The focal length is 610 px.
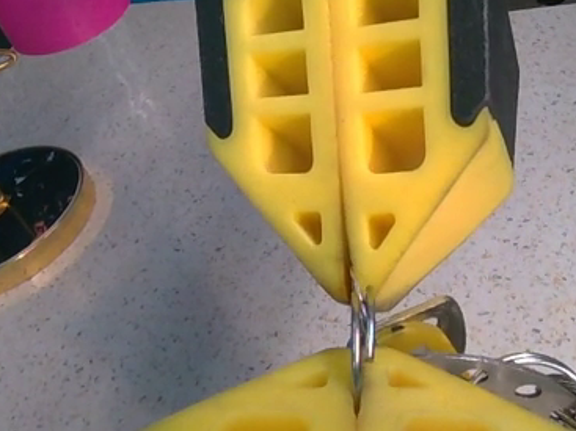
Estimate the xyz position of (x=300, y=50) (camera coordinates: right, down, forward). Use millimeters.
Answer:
(2, -27, 100)

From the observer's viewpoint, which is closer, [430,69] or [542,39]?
[430,69]

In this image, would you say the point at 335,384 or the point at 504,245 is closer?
the point at 335,384

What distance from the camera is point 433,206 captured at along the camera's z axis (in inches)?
3.68

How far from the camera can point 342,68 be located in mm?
97

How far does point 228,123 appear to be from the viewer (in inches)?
4.20

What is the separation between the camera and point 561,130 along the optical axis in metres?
0.420

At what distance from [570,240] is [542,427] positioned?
0.318 metres

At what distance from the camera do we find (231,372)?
0.358 metres

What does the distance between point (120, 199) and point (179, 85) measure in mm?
157

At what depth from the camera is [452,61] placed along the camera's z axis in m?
0.089

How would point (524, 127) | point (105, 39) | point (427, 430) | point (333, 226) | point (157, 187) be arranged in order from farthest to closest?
point (105, 39)
point (157, 187)
point (524, 127)
point (333, 226)
point (427, 430)

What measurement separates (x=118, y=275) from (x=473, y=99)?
382 mm

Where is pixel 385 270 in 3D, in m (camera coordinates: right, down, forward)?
(0.016, 0.009, 0.098)

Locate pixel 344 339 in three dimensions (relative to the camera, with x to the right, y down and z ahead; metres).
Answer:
(0.033, 0.070, 0.353)

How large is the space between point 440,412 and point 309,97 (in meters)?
0.052

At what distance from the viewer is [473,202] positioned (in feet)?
0.328

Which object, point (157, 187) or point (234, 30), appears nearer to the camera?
point (234, 30)

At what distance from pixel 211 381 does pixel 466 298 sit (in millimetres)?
152

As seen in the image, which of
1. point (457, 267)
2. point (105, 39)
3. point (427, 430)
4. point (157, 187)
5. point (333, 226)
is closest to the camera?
point (427, 430)

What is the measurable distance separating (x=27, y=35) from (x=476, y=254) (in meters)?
0.308

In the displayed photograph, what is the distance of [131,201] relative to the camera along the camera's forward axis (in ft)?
1.616

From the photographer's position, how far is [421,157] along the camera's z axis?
10.2 centimetres
